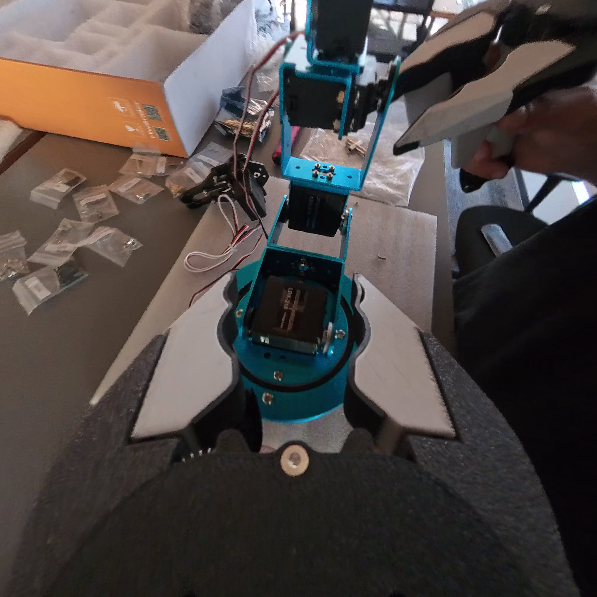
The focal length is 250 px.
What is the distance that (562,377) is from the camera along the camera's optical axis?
17.3 centimetres

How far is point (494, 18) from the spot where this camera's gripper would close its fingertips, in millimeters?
216

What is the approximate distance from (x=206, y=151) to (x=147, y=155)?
0.259 ft

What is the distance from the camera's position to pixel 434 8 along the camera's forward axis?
1.569 meters

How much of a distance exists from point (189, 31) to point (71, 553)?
576 millimetres

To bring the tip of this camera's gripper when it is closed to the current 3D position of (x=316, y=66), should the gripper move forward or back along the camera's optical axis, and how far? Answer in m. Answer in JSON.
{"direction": "back", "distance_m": 0.046}

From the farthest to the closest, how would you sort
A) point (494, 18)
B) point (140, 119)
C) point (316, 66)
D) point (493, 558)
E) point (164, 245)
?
point (140, 119) > point (164, 245) > point (494, 18) > point (316, 66) > point (493, 558)

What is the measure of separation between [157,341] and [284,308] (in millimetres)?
76

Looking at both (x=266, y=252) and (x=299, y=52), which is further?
(x=266, y=252)

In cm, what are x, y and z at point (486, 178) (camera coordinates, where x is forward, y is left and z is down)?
(23.8, -17.9, -11.4)

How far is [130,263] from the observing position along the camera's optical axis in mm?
274

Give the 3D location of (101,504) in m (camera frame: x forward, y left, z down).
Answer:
(0.048, 0.038, 0.040)

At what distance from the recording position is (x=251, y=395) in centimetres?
14.7

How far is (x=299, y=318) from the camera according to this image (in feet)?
0.482

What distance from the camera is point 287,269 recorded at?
0.178 meters

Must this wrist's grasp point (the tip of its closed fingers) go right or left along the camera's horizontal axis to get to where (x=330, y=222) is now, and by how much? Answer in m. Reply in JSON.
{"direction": "right", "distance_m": 0.024}

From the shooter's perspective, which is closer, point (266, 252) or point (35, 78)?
point (266, 252)

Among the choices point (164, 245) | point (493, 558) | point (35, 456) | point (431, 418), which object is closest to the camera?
point (493, 558)

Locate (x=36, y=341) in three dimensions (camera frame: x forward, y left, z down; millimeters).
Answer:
(233, 243, 40)

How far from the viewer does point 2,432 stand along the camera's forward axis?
0.656ft

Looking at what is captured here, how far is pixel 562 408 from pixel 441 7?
2466 mm

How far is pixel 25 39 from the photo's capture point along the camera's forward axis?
13.44 inches

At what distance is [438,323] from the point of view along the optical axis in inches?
10.27

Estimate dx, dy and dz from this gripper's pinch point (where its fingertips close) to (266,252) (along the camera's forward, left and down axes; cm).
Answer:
(1.5, 2.2, -1.6)

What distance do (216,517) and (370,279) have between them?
25.9cm

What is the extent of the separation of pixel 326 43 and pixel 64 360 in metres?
0.301

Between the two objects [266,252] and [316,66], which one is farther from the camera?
[266,252]
